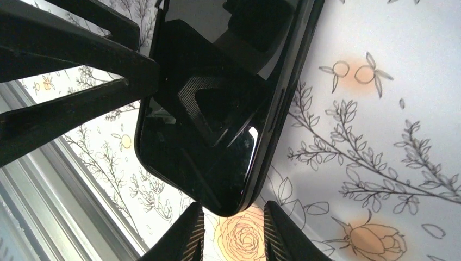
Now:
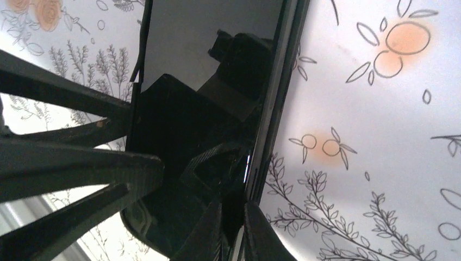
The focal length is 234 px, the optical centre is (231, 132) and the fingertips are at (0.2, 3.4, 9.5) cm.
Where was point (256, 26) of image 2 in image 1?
out of view
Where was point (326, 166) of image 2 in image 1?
[358, 94]
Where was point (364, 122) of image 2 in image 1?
[403, 45]
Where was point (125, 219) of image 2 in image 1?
[139, 152]
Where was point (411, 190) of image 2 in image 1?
[449, 117]
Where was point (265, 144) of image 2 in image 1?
[291, 75]
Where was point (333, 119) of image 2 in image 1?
[369, 43]
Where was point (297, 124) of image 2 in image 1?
[329, 51]
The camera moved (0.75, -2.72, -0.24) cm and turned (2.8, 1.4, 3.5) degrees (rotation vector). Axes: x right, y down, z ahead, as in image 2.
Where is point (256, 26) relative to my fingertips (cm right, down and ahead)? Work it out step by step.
Match in image 1: out of view, so can't triangulate
Estimated depth ≈ 9.2 cm
Right of the camera = (x − centre x) × depth / focal length = (256 − 231) × 9.2 / 234 = 1.0 cm
Down from the camera = (y − centre y) × depth / focal length = (26 − 132) × 9.2 / 234 = -4.2 cm
Offset = (right, down, depth) − fingertips = (1.0, -4.2, 9.2) − (0.2, 3.4, 9.5) = (0.8, -7.6, -0.3) cm
Would closing now pinch that exact spot? no
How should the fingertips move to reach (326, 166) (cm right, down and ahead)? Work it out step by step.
Match in image 1: (358, 94)
Lens distortion: small
With the camera's turn undone = (358, 94) rotated by (-2.8, -1.4, -3.5) degrees = (348, 99)
Shift in y = 99 − 166 = -67 px
Pixels from centre = 99 − 132 = -33 px
Depth = (focal length × move down − pixels from centre × move ahead) / shift = (234 × (-2.72) − (-33) × (-0.24)) / (-67) = (-636.48 − 7.92) / (-67) = -644.4 / (-67) = 9.6 cm
Right of the camera = (x − centre x) × depth / focal length = (326 − 231) × 9.6 / 234 = 3.9 cm
Down from the camera = (y − centre y) × depth / focal length = (166 − 132) × 9.6 / 234 = 1.4 cm
Offset = (right, down, depth) − fingertips = (3.9, 1.4, 9.6) − (0.2, 3.4, 9.5) = (3.7, -2.0, 0.1) cm
Would closing now pinch that exact spot? maybe
